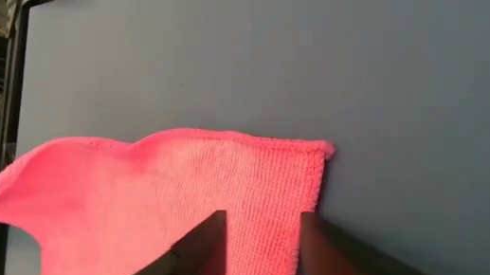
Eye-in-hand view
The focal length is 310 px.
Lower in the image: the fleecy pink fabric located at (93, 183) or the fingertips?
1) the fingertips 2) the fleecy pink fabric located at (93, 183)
1

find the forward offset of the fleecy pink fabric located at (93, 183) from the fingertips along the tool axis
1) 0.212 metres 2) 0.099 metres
2

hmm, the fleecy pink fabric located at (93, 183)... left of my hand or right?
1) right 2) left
2

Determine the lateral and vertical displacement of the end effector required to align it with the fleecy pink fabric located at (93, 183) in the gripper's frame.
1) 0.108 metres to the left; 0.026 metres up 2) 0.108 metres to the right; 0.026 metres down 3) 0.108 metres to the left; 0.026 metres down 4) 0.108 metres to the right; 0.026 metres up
3

